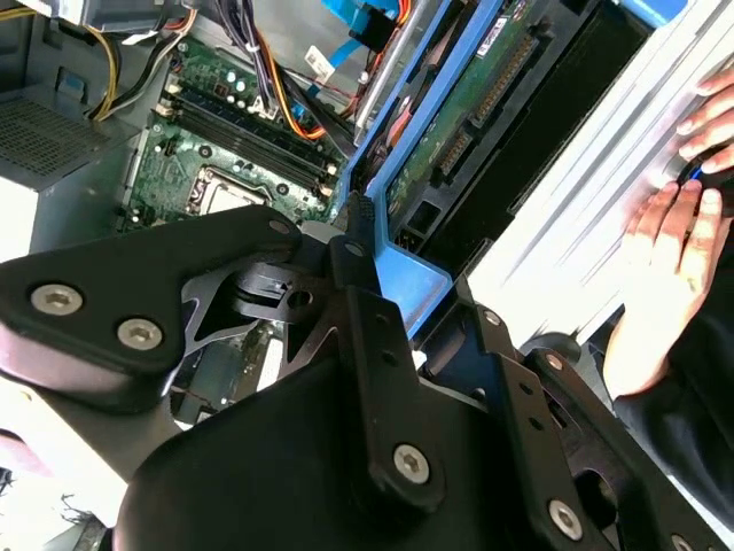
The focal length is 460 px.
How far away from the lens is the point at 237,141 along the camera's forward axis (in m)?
0.394

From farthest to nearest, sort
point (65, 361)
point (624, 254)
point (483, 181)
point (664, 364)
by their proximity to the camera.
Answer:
point (664, 364), point (624, 254), point (483, 181), point (65, 361)

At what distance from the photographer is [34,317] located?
63 millimetres

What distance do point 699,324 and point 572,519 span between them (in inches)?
24.64

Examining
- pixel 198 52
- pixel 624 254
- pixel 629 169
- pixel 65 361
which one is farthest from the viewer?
pixel 624 254

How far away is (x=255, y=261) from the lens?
0.104 meters

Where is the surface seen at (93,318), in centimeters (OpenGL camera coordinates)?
(-4.1, -0.7, -6.7)

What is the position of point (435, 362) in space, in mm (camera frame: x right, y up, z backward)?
(20, -26, -134)

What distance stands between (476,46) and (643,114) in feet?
1.167

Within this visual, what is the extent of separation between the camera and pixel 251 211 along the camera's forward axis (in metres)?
0.112

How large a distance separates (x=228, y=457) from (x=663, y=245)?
1.510 feet

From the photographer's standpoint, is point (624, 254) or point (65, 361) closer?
point (65, 361)

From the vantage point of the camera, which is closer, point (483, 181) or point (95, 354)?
point (95, 354)

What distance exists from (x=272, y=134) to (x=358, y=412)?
1.150 feet

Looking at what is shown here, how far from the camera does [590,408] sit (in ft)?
0.351

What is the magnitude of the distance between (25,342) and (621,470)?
110 millimetres

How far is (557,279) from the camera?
0.495 meters

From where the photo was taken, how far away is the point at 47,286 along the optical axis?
68 millimetres

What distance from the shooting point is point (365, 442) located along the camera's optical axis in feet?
0.213

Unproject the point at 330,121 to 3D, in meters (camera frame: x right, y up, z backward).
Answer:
(-0.025, 0.110, -0.331)

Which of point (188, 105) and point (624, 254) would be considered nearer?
point (188, 105)

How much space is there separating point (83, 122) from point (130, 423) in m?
0.385

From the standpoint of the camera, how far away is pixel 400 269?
5.25 inches
